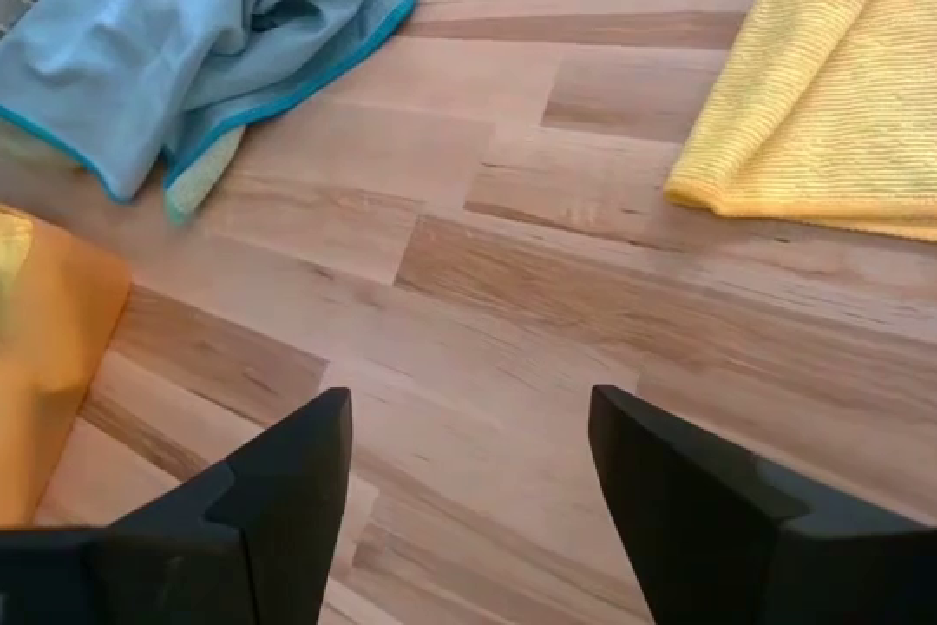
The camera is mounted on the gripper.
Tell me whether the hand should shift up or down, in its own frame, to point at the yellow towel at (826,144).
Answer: To aim directly at the yellow towel at (826,144), the end effector must shift, in its own frame, up.
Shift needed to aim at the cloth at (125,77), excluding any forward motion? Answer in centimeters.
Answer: 19.6 cm left and 7.2 cm up should do it.
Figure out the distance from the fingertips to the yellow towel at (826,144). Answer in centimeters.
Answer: 18.4 cm.
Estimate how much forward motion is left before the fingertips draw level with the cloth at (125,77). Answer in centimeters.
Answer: It's 28.0 cm.
